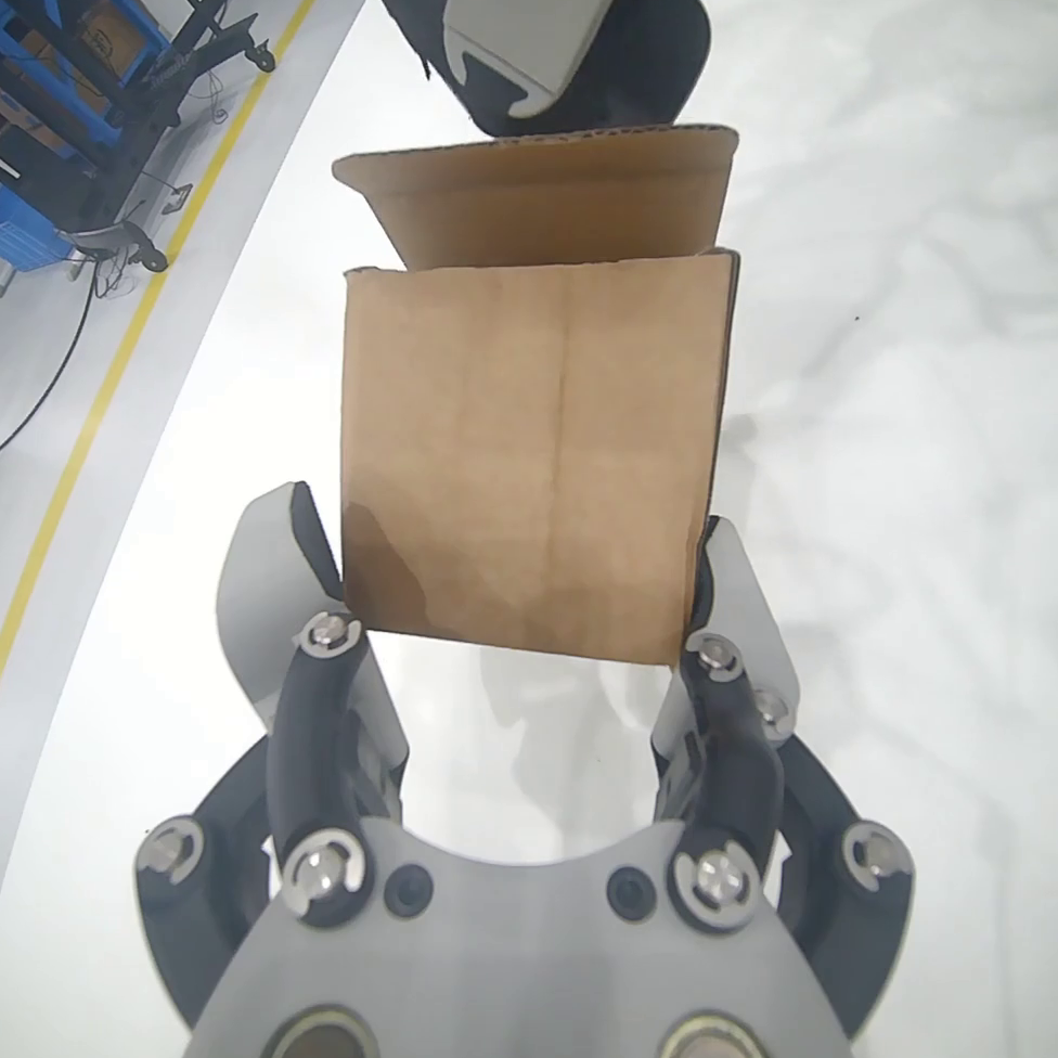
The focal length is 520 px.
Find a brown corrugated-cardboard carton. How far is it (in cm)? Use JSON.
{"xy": [533, 384], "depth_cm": 11.3}
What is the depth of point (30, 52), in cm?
172.8
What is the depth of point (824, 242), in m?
0.214
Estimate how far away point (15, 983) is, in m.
0.226
